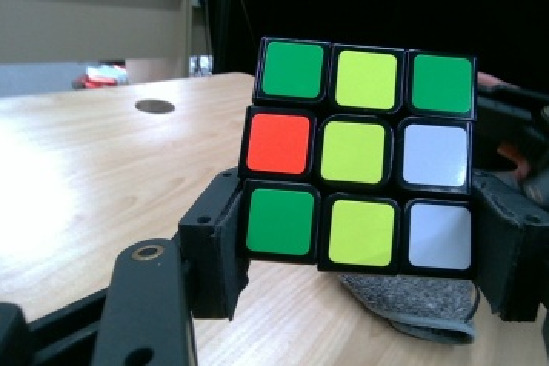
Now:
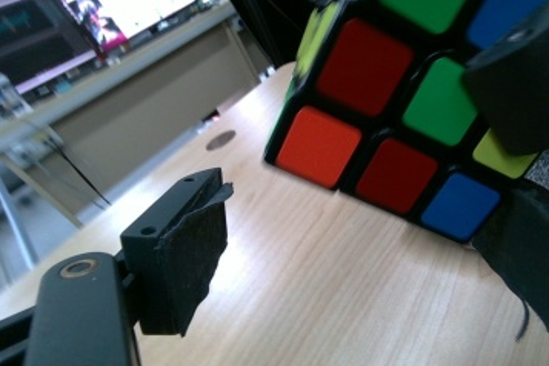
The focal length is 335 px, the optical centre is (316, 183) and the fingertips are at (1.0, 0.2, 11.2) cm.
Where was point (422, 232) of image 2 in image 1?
[332, 284]
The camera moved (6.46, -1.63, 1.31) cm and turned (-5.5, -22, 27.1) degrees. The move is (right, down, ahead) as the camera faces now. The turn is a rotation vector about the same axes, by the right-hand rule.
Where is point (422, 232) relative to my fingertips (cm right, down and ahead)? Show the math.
In image 1: (332, 284)
Lens distortion: small
Without the rotation = (332, 284) rotated by (5.5, 22, -27.1) degrees = (507, 209)
Disparity in x = 507 - 422 = 85 px
Pixels from centre = 507 - 316 = 191 px
Depth = (focal length · move right - pixels from centre · move ahead) / disparity = (335 · 6.46 - 191 · 1.31) / 85 = (2164.1 - 250.21) / 85 = 1913.89 / 85 = 22.5 cm
Right of the camera = (x - centre x) · depth / focal length = (422 - 316) · 22.5 / 335 = 7.1 cm
Down from the camera = (y - centre y) · depth / focal length = (232 - 183) · 22.5 / 335 = 3.3 cm
From the fingertips = (right, down, depth) - fingertips = (7.1, 3.3, 22.5) - (1.0, 0.2, 11.2) = (6.1, 3.1, 11.3) cm
Would closing now pinch that exact spot? no
